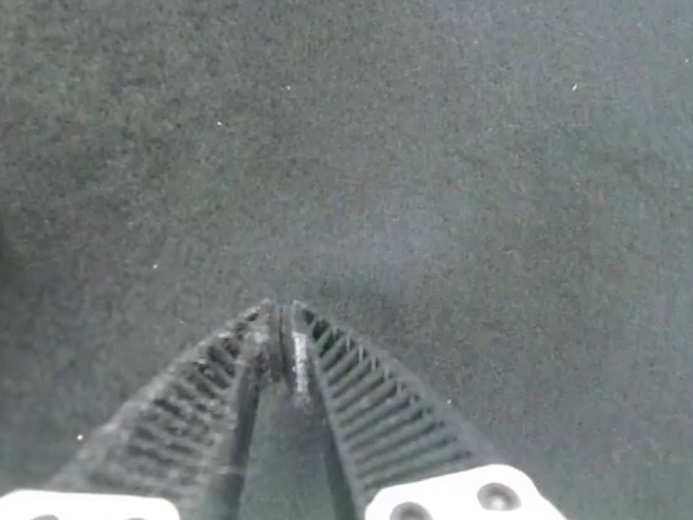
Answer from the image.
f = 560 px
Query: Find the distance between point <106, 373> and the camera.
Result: 0.14 m.
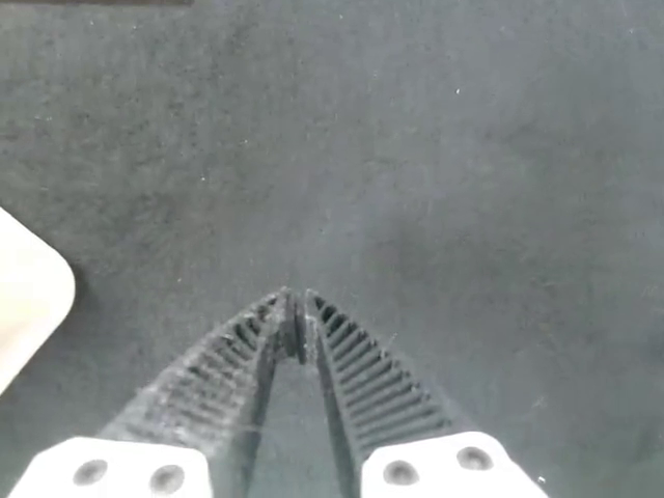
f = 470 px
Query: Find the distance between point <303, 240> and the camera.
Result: 0.19 m.
